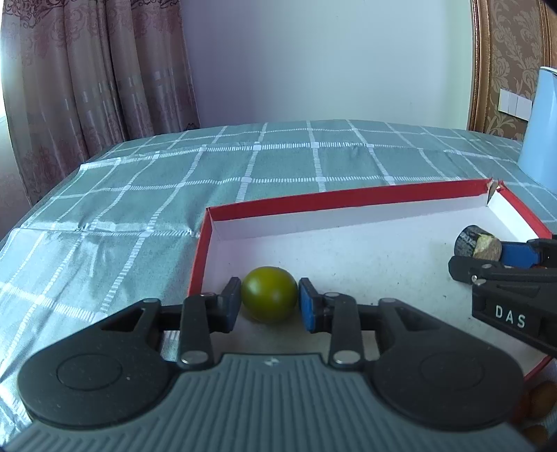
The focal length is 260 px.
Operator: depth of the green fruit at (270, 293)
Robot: 13.4 cm
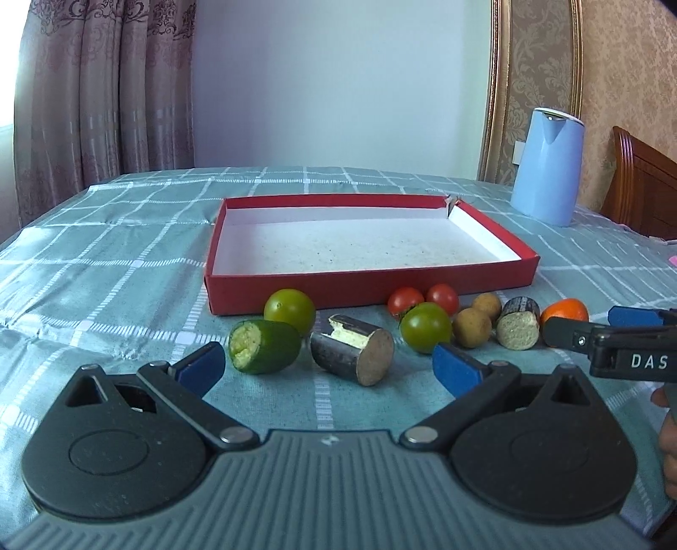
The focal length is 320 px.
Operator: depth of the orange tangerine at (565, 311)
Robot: 18.5 cm
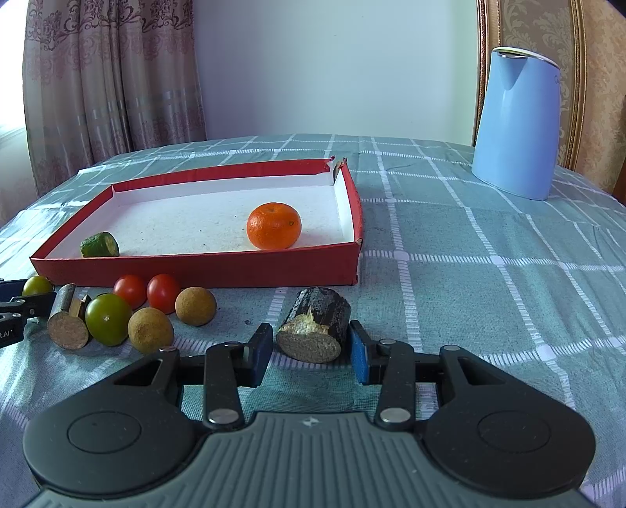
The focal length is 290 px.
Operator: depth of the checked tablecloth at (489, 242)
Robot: 24.5 cm
